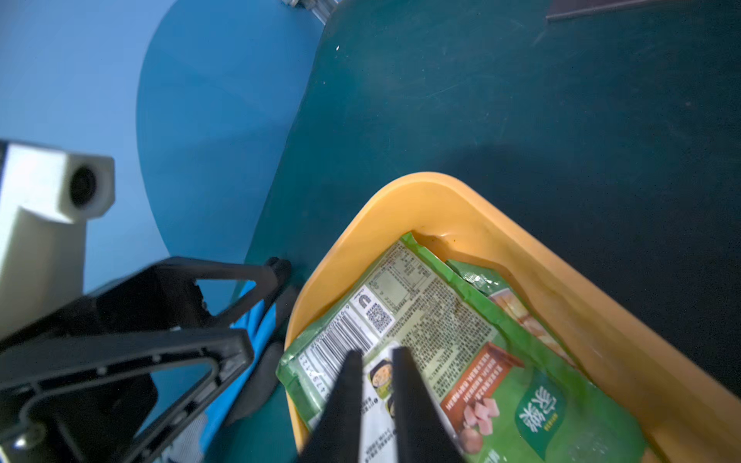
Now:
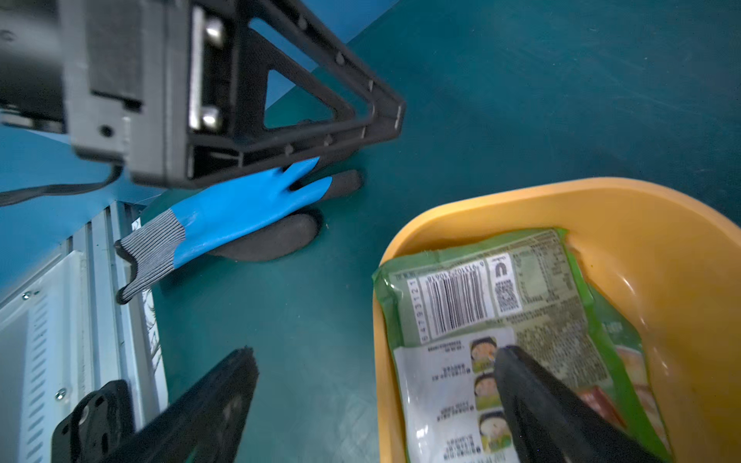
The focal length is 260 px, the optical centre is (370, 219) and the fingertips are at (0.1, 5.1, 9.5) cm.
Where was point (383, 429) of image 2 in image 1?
out of view
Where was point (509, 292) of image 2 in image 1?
[380, 313]
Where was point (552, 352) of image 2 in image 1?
[442, 337]
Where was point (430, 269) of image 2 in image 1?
[314, 337]
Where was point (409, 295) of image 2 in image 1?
[302, 368]
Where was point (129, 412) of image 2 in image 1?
out of view
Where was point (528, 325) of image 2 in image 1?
[407, 329]
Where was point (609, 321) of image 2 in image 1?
[473, 279]
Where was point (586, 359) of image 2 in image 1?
[466, 325]
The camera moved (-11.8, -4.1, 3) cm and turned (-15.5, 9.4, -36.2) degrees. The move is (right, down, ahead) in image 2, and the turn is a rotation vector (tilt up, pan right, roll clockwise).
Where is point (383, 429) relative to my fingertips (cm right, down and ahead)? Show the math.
Same point in image 1: out of view, so can't triangulate
Depth ≈ 12.2 cm
Right of the camera ≈ 0.6 cm
Down from the camera ≈ 9.2 cm
From the fingertips = (right, down, depth) - fingertips = (0.6, 9.2, 12.2) - (0.1, 5.1, 9.5) = (0.5, 4.1, 2.7) cm
Between the fingers? no
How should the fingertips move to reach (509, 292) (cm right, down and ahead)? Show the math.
Same point in image 1: (380, 313)
Lens distortion: small
Without the rotation = (380, 313) rotated by (15.5, -9.4, 36.2) degrees = (306, 220)
Shift in x = 306 - 509 = -203 px
Pixels from centre = 306 - 370 = -64 px
Depth = (focal length * move right - pixels from centre * move ahead) / shift = (260 * (-11.8) - (-64) * 3) / (-203) = (-3068 - (-192)) / (-203) = -2876 / (-203) = 14.2 cm
Right of the camera ≈ 7.6 cm
Down from the camera ≈ 3.7 cm
From the fingertips = (right, down, depth) - fingertips = (7.6, 3.7, 14.2) - (0.1, 5.1, 9.5) = (7.5, -1.4, 4.7) cm
Between the fingers? no
